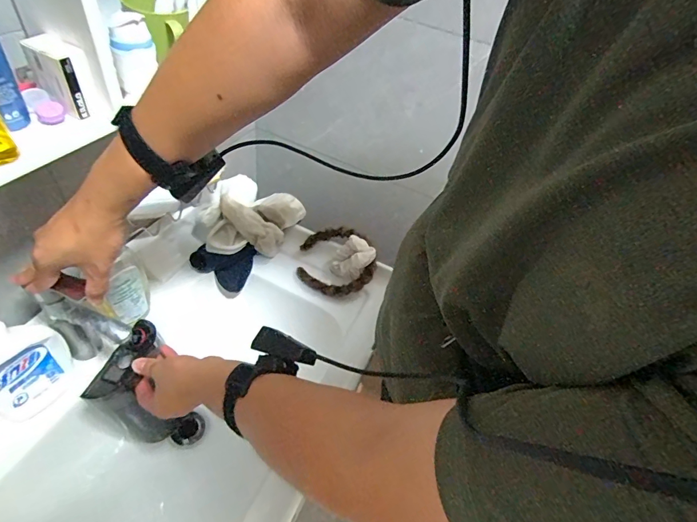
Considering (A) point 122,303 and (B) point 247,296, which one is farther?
(B) point 247,296

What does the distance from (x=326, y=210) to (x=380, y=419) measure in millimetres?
784

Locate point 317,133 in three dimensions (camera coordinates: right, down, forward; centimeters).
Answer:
(-6.9, -27.5, 85.5)

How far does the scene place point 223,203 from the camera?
74.1 cm

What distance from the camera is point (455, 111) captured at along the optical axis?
2.378 ft

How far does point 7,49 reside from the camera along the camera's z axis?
41.9 centimetres

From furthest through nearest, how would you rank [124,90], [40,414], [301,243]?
[301,243]
[40,414]
[124,90]

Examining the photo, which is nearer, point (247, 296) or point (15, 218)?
point (15, 218)

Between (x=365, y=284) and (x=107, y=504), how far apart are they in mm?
540

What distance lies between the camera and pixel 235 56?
0.302 m

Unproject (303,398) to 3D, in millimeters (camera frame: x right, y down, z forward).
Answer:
(-41, 124, 355)

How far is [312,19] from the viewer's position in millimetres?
288

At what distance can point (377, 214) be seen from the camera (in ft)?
3.147

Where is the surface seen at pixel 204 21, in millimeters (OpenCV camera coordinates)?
(-111, -183, 299)

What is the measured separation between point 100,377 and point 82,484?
18.4cm

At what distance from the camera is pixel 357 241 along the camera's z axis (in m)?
0.771

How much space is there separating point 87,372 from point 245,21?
58.6 cm

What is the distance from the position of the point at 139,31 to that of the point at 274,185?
54.1 centimetres

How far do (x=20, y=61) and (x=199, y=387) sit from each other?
0.418 meters

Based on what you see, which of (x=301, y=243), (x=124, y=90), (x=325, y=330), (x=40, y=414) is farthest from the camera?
(x=301, y=243)

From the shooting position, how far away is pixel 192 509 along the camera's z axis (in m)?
0.607

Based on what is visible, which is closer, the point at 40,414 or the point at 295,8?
the point at 295,8

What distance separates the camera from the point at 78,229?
1.306ft
